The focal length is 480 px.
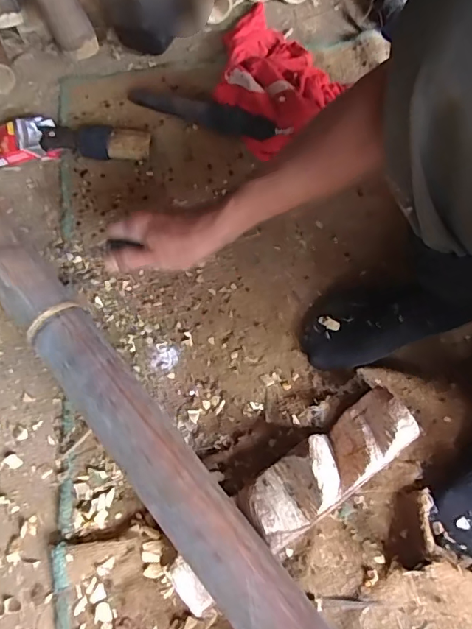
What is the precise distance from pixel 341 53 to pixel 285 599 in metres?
0.786

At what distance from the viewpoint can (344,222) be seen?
0.690 meters

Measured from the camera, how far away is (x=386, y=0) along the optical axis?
2.626ft

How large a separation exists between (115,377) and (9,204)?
387mm

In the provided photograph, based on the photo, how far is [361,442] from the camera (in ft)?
1.745

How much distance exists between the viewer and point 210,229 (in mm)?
516

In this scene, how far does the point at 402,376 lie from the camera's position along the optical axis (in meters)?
0.569

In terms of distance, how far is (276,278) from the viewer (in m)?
0.667

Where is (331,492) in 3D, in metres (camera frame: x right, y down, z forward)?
(0.103, 0.191, 0.515)

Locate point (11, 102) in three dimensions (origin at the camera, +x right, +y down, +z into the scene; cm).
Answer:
(-36.6, -34.8, 82.2)

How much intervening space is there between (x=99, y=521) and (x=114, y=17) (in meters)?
0.746

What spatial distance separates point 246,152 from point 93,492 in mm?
511

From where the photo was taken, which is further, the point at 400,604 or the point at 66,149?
the point at 66,149

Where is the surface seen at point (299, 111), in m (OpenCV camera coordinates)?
(0.092, -0.292, 0.691)

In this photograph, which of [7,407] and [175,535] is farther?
[7,407]

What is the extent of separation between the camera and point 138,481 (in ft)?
1.573

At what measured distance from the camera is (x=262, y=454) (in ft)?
1.881

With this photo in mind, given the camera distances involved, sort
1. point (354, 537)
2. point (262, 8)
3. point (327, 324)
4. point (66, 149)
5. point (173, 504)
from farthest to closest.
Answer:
point (262, 8) > point (66, 149) > point (327, 324) > point (354, 537) > point (173, 504)

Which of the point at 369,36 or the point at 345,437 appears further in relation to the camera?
the point at 369,36

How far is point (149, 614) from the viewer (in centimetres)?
52.3

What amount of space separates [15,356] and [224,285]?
291 mm

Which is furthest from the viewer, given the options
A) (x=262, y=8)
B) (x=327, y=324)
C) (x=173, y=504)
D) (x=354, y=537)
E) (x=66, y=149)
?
(x=262, y=8)

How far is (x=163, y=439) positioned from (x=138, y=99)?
0.561 meters
